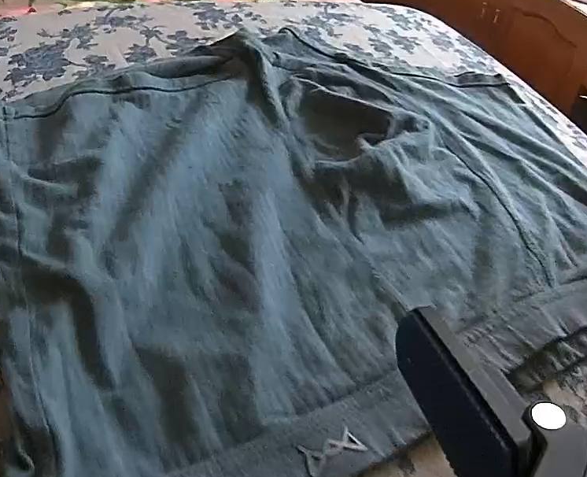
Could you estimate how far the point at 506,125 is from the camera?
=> 34.3 cm
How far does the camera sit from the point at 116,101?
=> 25.2 cm
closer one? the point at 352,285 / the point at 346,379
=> the point at 346,379
